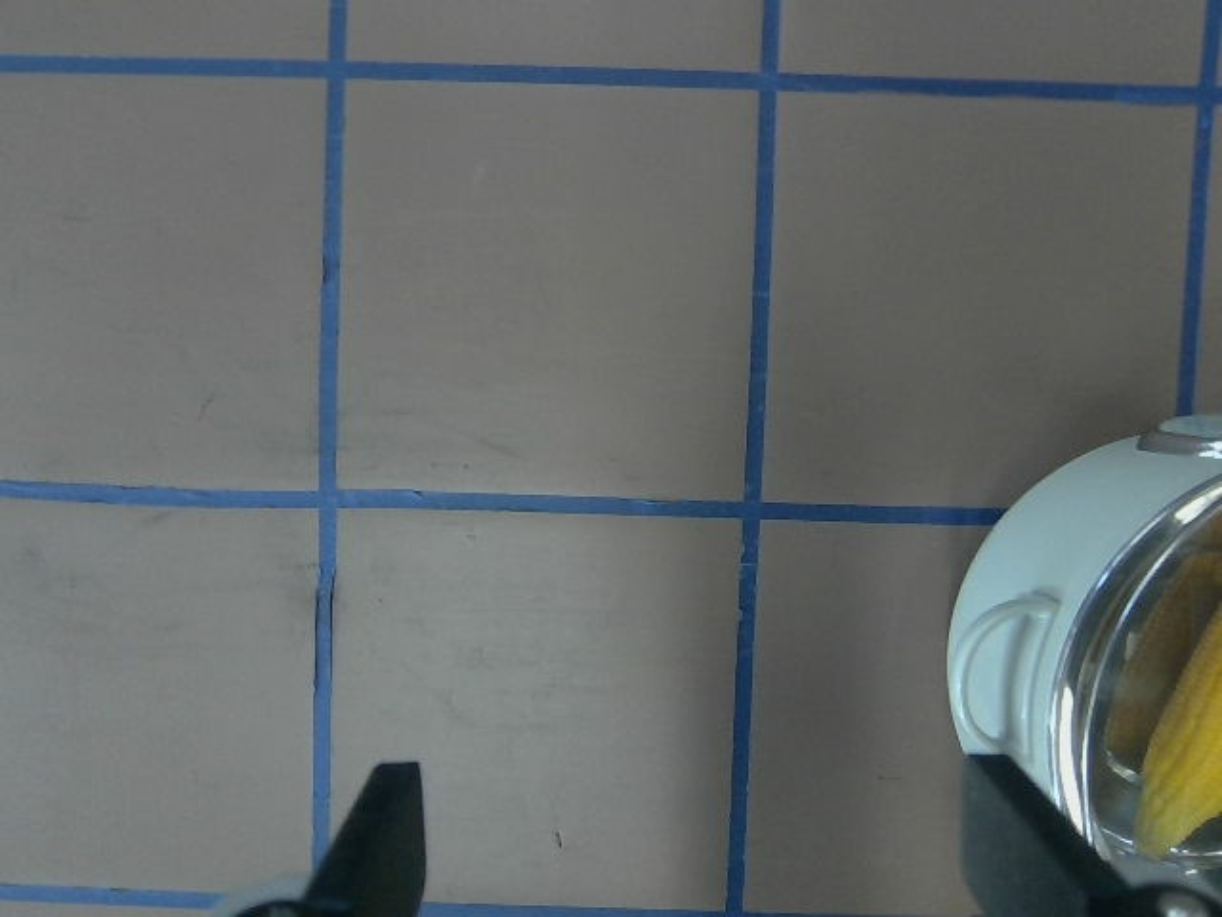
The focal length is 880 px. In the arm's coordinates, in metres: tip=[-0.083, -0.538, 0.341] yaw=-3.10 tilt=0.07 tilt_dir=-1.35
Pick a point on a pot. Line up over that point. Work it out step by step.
Pot: at (1032, 629)
Where the gripper would land: (646, 541)
Error right in the picture: about 0.168 m
Error up in the picture: about -0.026 m
Picture right, in the arm's axes = (cos(yaw), sin(yaw)) = (cos(-3.10), sin(-3.10)) = (-0.999, -0.042)
Picture up, in the arm's axes = (-sin(yaw), cos(yaw)) = (0.042, -0.999)
Move = error right * picture right + error up * picture up = 0.168 * (-0.999, -0.042) + (-0.026) * (0.042, -0.999) = (-0.169, 0.019) m
Goal = tip + move = (-0.083, -0.538) + (-0.169, 0.019) = (-0.252, -0.519) m
Length of the move = sqrt((-0.169)^2 + 0.019^2) = 0.170 m
Already lined up (within 0.02 m)? 0.170 >= 0.02, so no
